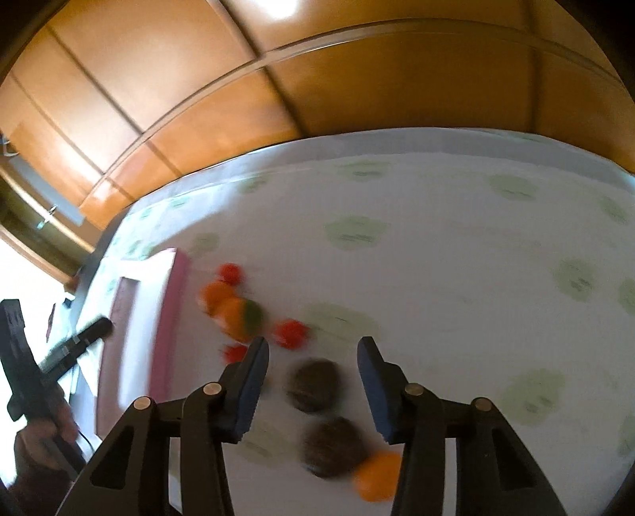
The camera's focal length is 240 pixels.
Which is farther from the spot the photo was taken from, the small orange fruit at (214,293) or the red tomato at (289,334)?
the small orange fruit

How far should the jaws open to grab the red tomato at (289,334) in inches?
1.1 inches

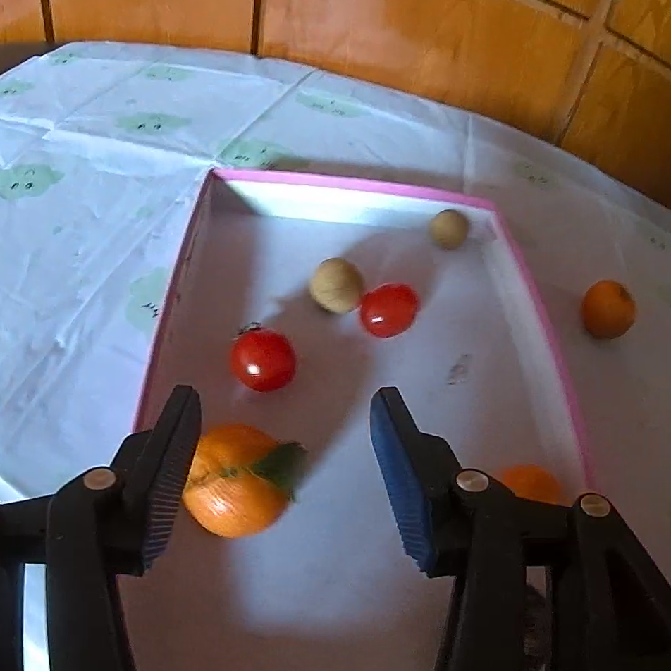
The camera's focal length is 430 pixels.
Which is farther from the spot the photo was taken from, the pale round fruit at (335,284) or the green leaf?
the pale round fruit

How far should the jaws open to grab the pale round fruit at (335,284) in inches?
1.0 inches

